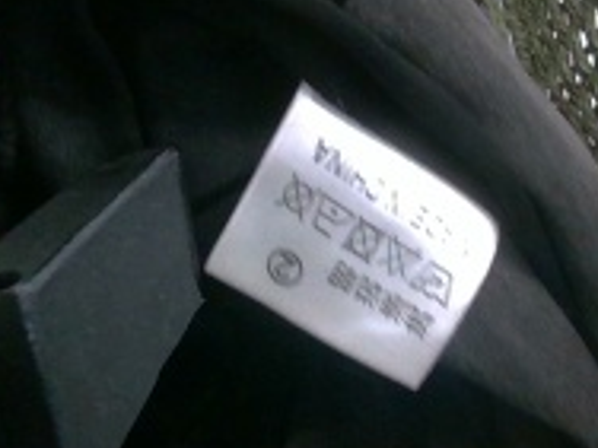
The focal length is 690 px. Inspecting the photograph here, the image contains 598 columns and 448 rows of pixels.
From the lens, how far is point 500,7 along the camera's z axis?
0.847 ft

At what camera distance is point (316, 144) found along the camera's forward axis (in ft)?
0.327

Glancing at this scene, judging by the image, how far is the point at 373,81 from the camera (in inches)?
4.14

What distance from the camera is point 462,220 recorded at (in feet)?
0.340

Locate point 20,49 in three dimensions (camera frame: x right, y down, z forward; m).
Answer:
(-0.037, -0.024, 0.100)

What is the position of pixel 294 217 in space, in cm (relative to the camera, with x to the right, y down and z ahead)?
(0.0, -0.1, 10.1)

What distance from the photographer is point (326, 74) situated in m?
0.106

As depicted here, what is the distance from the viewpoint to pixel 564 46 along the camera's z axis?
22.0 cm

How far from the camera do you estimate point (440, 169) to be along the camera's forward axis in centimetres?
10.6

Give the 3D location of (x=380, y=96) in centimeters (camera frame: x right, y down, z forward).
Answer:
(1.3, -2.0, 10.6)

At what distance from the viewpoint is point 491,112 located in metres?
0.106

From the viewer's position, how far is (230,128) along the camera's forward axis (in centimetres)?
10.4

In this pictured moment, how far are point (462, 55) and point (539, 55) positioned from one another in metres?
0.146
